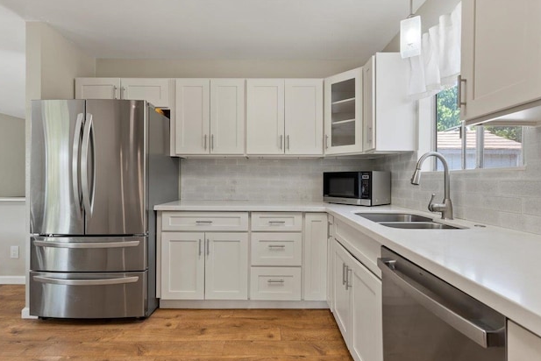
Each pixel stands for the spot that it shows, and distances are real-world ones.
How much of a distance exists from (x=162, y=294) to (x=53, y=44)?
2393mm

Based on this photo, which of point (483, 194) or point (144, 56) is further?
point (144, 56)

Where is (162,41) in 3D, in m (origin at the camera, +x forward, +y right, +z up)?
(2.84, -1.01, 1.31)

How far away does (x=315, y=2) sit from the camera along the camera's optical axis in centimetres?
222

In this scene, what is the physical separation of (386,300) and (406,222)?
81cm

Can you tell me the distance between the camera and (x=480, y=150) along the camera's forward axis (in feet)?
5.64

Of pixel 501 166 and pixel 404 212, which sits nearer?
pixel 501 166

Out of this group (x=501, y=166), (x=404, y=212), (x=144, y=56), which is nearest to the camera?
(x=501, y=166)

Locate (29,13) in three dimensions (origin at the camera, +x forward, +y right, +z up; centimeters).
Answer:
(241, -192, 133)

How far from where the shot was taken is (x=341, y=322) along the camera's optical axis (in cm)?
207

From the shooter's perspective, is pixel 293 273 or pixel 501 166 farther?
pixel 293 273

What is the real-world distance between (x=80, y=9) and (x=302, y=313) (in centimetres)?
302

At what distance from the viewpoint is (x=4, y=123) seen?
552cm

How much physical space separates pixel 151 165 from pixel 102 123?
47cm

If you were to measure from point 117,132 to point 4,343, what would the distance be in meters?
1.67

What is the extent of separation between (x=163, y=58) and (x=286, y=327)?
289cm

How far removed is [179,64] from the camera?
323 cm

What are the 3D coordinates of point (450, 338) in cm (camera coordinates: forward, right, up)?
(80, 48, -42)

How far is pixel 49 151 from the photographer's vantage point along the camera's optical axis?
2349 millimetres

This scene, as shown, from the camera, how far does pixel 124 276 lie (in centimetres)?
238

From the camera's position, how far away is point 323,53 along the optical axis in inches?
121

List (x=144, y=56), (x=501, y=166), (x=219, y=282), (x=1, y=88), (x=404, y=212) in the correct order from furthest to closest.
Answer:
(x=1, y=88) > (x=144, y=56) > (x=219, y=282) > (x=404, y=212) > (x=501, y=166)

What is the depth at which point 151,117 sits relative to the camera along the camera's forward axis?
249cm
